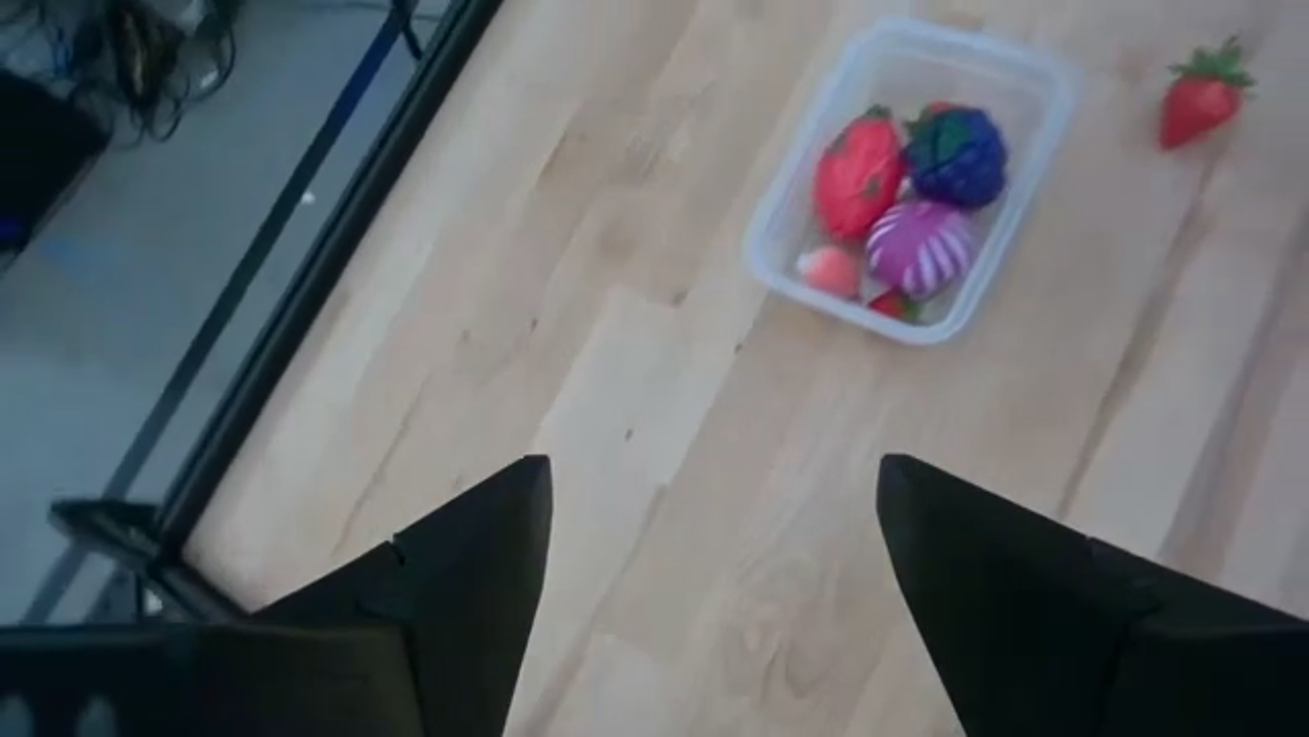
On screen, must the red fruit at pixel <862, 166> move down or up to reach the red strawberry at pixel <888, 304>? down
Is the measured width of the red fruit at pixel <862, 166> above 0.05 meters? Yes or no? yes
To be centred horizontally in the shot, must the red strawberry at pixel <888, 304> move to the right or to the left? left
